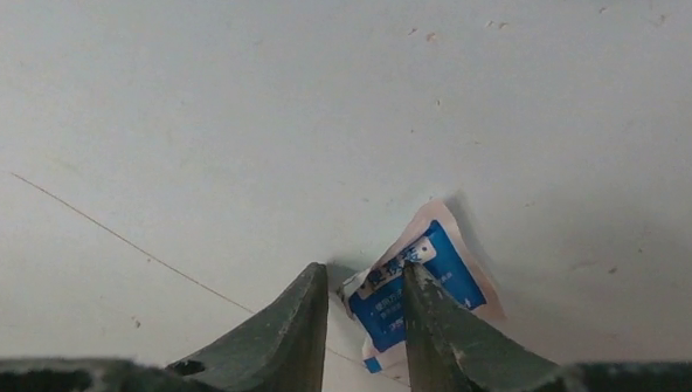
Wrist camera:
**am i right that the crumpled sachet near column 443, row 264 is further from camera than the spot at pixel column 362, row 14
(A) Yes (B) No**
A

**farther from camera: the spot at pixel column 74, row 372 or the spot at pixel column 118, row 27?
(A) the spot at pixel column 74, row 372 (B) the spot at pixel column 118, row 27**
B

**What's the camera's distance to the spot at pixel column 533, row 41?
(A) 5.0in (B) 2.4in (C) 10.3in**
A

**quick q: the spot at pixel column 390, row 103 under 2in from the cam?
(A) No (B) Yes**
A

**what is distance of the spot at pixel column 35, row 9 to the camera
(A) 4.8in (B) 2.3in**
A

